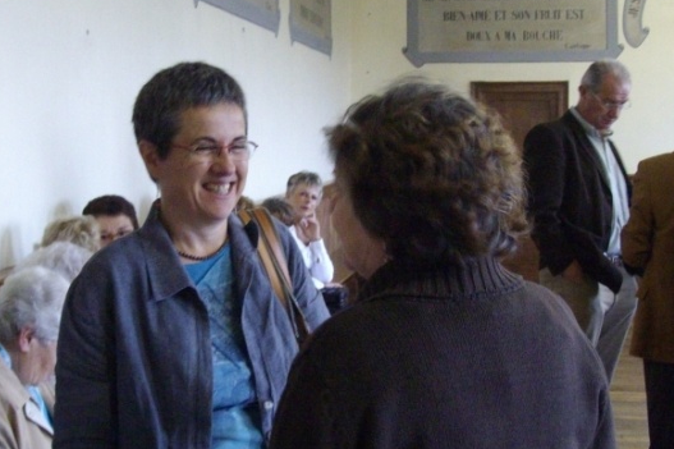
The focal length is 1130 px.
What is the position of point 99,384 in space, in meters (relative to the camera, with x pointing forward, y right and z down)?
(1.67, -0.35, 0.24)

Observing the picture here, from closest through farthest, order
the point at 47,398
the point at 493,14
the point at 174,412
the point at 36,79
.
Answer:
the point at 174,412 < the point at 47,398 < the point at 36,79 < the point at 493,14

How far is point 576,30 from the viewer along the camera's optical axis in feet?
34.9

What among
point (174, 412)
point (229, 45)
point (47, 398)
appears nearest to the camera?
point (174, 412)

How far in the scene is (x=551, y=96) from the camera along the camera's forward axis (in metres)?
10.7

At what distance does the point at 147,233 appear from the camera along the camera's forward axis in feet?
5.77

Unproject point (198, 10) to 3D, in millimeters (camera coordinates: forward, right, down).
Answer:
(5156, -638, -986)

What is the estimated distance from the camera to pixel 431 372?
3.93 ft

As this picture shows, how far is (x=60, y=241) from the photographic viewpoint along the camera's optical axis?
10.2 feet

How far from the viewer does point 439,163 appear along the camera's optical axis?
1.26 meters

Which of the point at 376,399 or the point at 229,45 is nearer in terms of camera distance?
the point at 376,399

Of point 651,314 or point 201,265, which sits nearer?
point 201,265

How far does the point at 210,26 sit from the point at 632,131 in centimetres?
630

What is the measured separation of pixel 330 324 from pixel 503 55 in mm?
9751

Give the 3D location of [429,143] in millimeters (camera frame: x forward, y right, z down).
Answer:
(1267, 103, -91)

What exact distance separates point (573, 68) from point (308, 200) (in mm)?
5147

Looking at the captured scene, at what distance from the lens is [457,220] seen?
4.13ft

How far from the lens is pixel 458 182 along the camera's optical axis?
4.15 feet

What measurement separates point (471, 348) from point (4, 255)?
2245 mm

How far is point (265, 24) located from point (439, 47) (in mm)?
4261

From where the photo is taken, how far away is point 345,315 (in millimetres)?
1238

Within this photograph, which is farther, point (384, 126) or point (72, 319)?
point (72, 319)

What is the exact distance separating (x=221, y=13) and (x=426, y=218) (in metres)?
4.52
